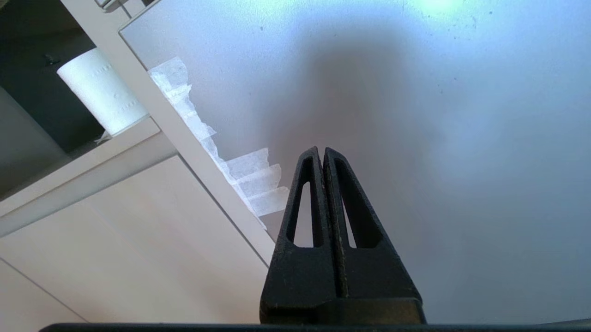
Check if the surface at (429, 205) is closer to camera than the surface at (382, 108). (yes/no)
=> No
what is distance of the surface at (575, 107) to the camera
(Unit: centimetres) Just the number.
=> 23.6
What's the depth to the surface at (179, 132) (centimetres)? Just the number.
=> 28.7
